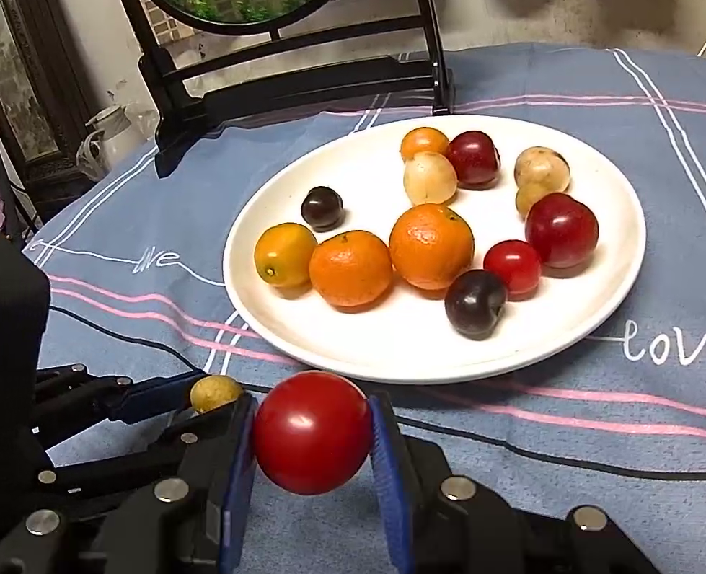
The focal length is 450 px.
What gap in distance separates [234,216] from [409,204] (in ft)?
0.48

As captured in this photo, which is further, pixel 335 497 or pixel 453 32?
pixel 453 32

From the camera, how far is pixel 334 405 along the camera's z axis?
114 mm

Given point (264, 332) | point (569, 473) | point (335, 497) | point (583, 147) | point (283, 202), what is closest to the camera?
point (569, 473)

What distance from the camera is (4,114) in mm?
1300

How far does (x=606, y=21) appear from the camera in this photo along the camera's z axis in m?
0.77

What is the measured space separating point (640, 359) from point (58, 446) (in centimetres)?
33.0

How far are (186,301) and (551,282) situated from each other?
231 millimetres

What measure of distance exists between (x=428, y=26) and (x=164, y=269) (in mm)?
330

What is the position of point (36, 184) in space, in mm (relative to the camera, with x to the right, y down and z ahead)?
(-1333, -448, 1496)

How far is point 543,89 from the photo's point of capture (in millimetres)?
396

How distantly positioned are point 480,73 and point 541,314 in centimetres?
37.7

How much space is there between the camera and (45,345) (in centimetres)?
29.5

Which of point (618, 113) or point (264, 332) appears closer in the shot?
point (264, 332)

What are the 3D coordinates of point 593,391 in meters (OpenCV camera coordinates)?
(0.108, 0.045, 0.172)

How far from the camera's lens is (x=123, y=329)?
0.29 meters

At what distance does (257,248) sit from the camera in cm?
24.8

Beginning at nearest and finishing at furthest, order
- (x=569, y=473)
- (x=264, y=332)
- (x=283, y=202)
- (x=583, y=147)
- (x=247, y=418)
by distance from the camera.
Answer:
(x=247, y=418) < (x=569, y=473) < (x=264, y=332) < (x=583, y=147) < (x=283, y=202)

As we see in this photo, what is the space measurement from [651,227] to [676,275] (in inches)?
1.71

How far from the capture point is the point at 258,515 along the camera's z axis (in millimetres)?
173

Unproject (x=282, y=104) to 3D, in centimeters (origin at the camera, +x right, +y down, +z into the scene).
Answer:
(-7.9, -21.3, 48.0)

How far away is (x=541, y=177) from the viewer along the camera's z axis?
10.30 inches

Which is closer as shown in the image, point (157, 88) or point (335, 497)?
point (335, 497)
